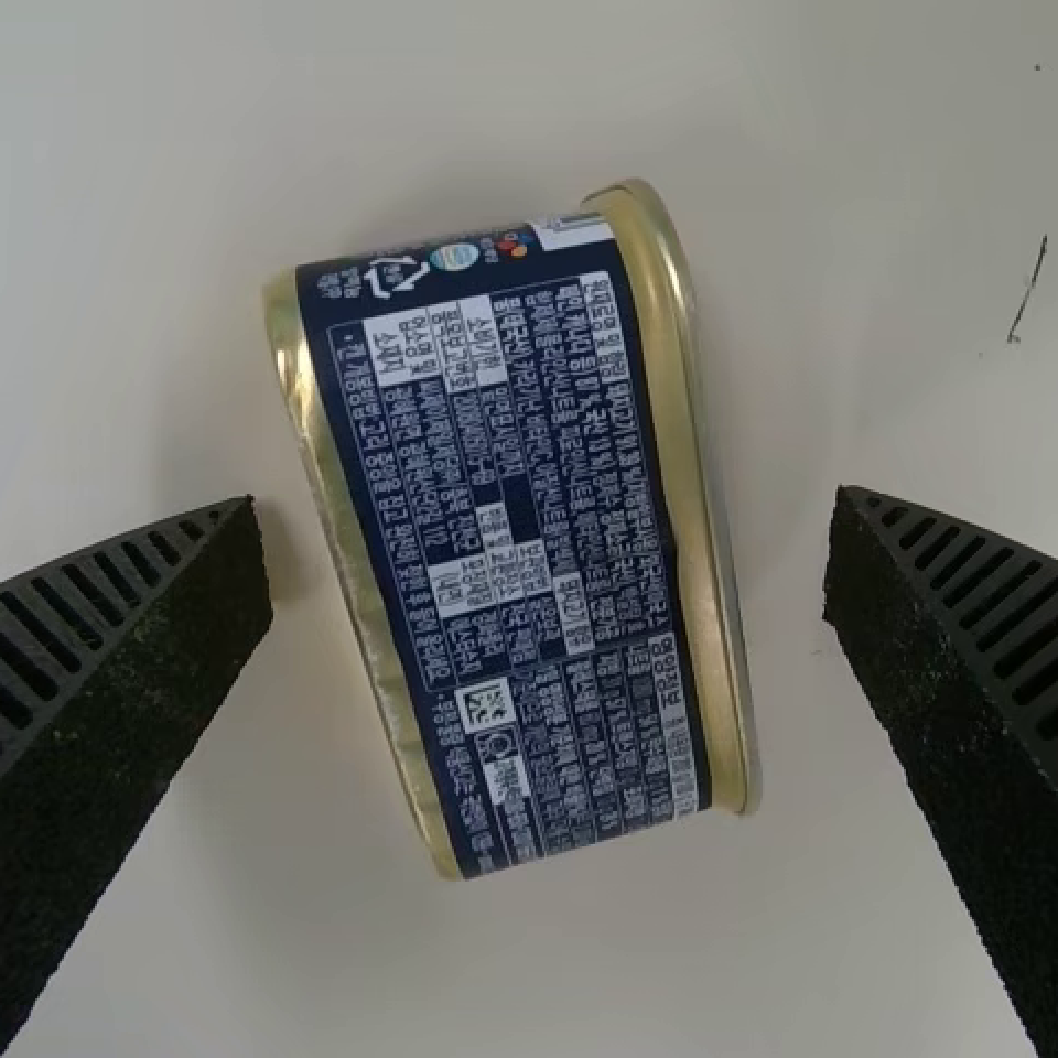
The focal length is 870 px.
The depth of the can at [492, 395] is 0.106 m.
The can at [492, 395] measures 0.050 m across.
